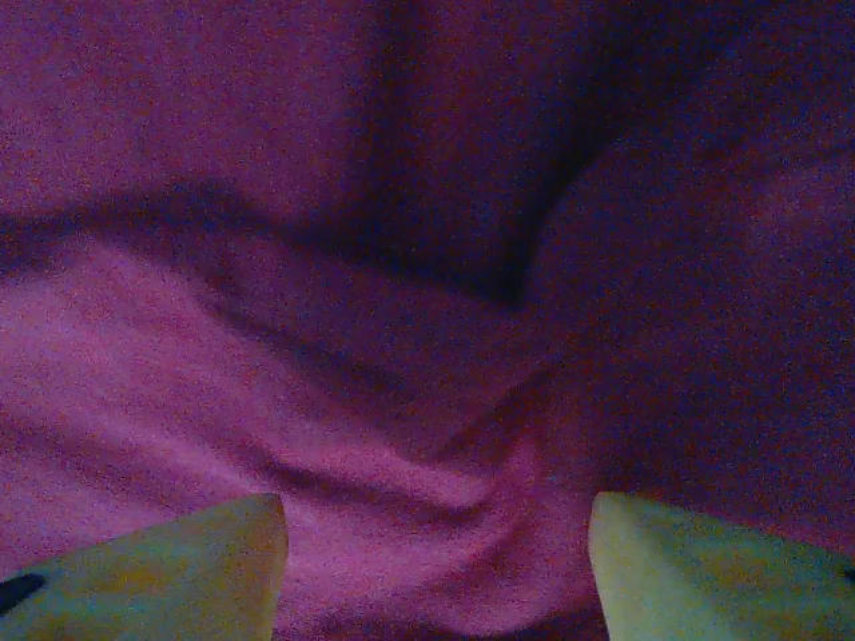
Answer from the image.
What's the camera's distance to the cloth at column 441, row 273? Reply in plain English.
The z-distance from the camera to the cloth at column 441, row 273 is 97 mm.
how much to move the arm left or right and up or down so it lines up with the cloth at column 441, row 273
Reply in plain English.
The alignment correction needed for the cloth at column 441, row 273 in the end effector's frame is 1 mm right and 38 mm up.
